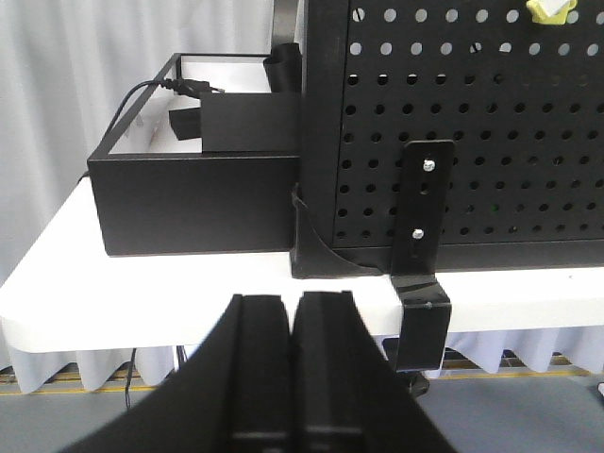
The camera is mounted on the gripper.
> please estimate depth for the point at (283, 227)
Its depth is about 318 millimeters.
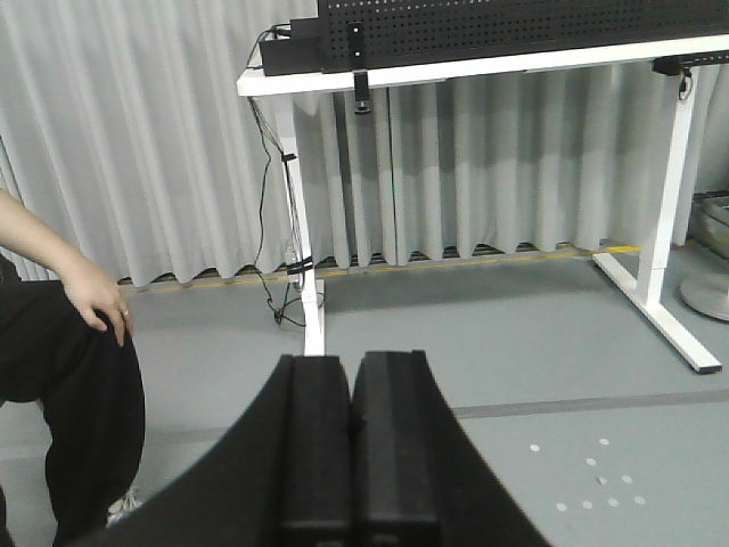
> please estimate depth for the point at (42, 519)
Its depth is about 1207 millimeters.
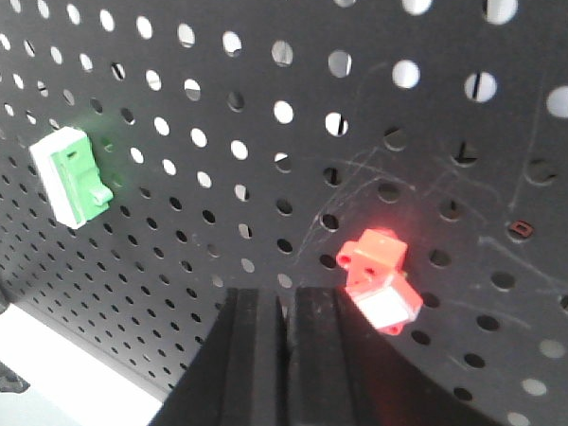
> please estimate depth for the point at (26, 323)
Its depth is about 353 millimeters.
